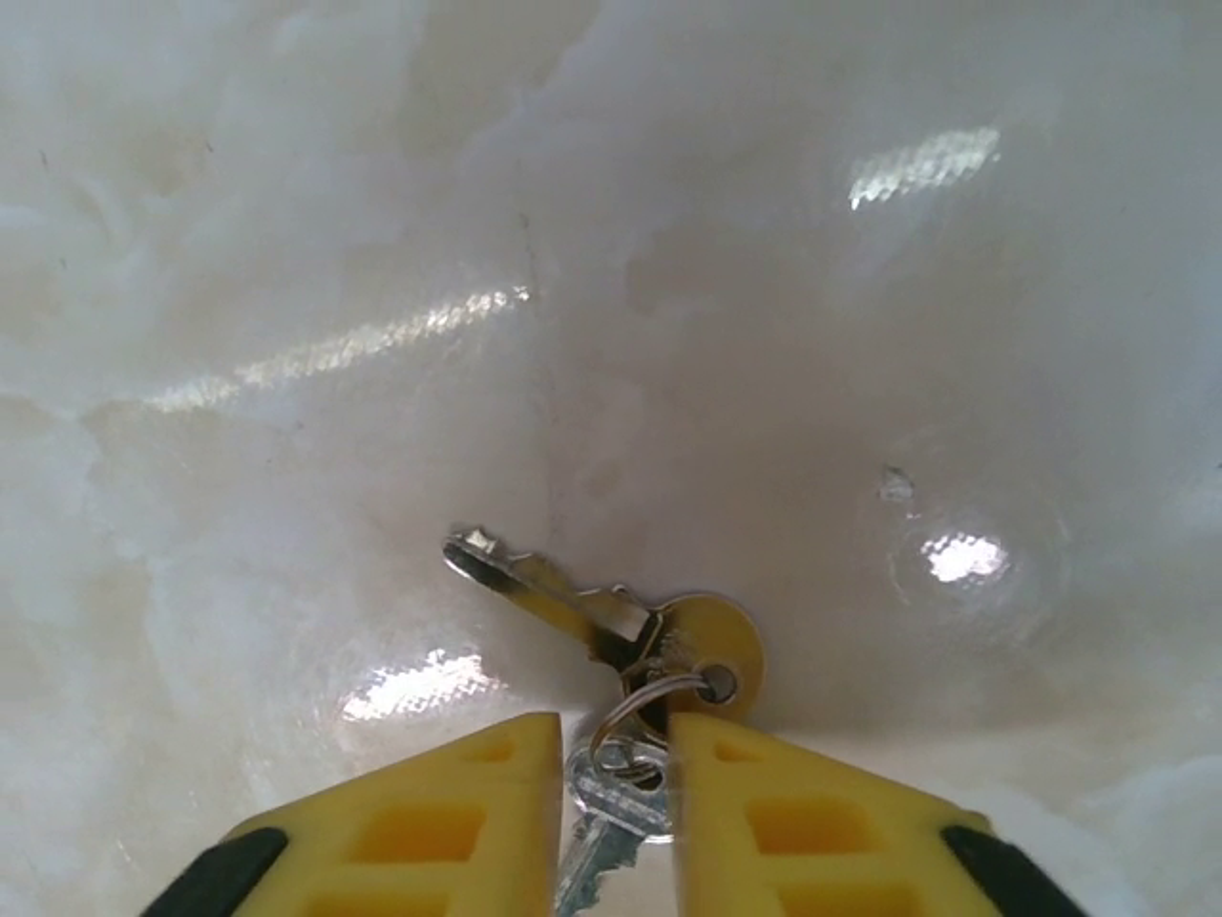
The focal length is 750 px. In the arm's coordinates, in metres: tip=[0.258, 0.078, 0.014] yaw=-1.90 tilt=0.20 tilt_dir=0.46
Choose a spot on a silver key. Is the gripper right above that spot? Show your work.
Silver key: at (625, 816)
Where the gripper would land: (622, 722)
Error right in the image ≈ 0.000 m
Error up in the image ≈ -0.017 m
Image right, in the arm's axes = (cos(yaw), sin(yaw)) = (cos(-1.90), sin(-1.90)) = (-0.323, -0.946)
Image up, in the arm's axes = (-sin(yaw), cos(yaw)) = (0.946, -0.323)
Move = error right × image right + error up × image up = 0.000 × (-0.323, -0.946) + (-0.017) × (0.946, -0.323) = (-0.016, 0.005) m
Goal = tip + move = (0.258, 0.078) + (-0.016, 0.005) = (0.242, 0.083) m
Length of the move = √((-0.016)² + 0.005²) = 0.017 m
Lined up (within 0.02 m)? 0.017 < 0.02, so yes
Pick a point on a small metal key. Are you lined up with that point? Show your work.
Small metal key: at (697, 631)
Where the gripper would land: (622, 722)
Error right in the image ≈ 0.009 m
Error up in the image ≈ 0.013 m
Image right, in the arm's axes = (cos(yaw), sin(yaw)) = (cos(-1.90), sin(-1.90)) = (-0.323, -0.946)
Image up, in the arm's axes = (-sin(yaw), cos(yaw)) = (0.946, -0.323)
Move = error right × image right + error up × image up = 0.009 × (-0.323, -0.946) + 0.013 × (0.946, -0.323) = (0.009, -0.013) m
Goal = tip + move = (0.258, 0.078) + (0.009, -0.013) = (0.267, 0.065) m
Length of the move = √(0.009² + (-0.013)²) = 0.016 m
Lined up (within 0.02 m)? 0.016 < 0.02, so yes
